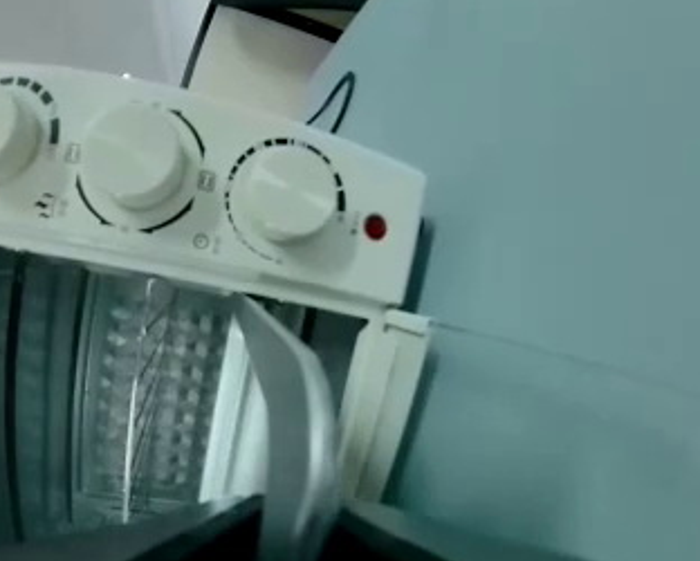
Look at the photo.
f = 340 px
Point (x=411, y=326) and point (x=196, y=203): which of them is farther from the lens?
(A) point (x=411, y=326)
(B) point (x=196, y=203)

A

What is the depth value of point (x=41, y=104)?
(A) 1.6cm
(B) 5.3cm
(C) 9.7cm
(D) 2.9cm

C

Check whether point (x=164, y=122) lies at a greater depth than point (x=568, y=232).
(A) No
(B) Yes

A

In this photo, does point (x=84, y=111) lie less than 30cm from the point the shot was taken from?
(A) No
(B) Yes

B

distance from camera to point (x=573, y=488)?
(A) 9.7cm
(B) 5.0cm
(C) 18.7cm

A

